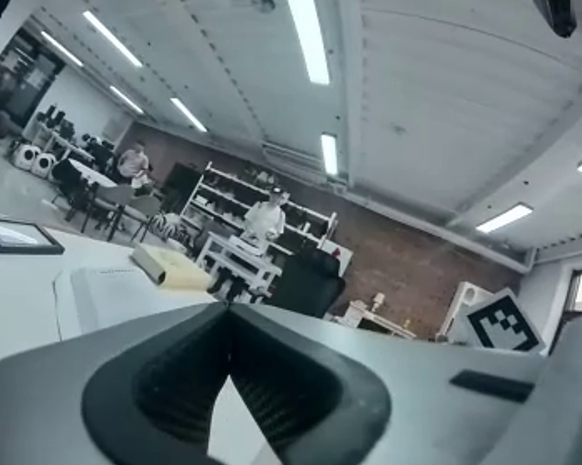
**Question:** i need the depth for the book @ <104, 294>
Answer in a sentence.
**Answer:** The distance between the camera and the book @ <104, 294> comes out to 0.38 meters.

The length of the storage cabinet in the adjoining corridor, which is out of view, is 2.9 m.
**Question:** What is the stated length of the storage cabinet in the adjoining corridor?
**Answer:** The stated length of the storage cabinet is 2.9 m.

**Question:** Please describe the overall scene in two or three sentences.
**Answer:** The photo shows a tilted view of a spacious indoor workspace, with a dark gripper in the foreground above a pale work surface. Two people are visible in the background, along with shelving, chairs and tables. A brick wall runs along the far side of the room beneath a light-coloured ceiling.

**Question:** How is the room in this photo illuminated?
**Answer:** The room is lit by bright, elongated ceiling lights.

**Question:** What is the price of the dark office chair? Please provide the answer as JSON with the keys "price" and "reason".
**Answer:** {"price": null, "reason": "The price of the chair cannot be determined from the photo."}

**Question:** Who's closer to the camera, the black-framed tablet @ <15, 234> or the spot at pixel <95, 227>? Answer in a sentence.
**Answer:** Between the black-framed tablet @ <15, 234> and the spot at pixel <95, 227>, the one that comes first in depth is the black-framed tablet @ <15, 234>.

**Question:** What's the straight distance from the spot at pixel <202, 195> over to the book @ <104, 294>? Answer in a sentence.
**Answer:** In the real scene, the spot at pixel <202, 195> and the book @ <104, 294> are separated by 4.57 meters, point to point.

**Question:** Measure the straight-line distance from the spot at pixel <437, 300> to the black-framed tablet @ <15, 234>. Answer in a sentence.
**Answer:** Between the spot at pixel <437, 300> and the black-framed tablet @ <15, 234>, the distance is 5.52 meters.

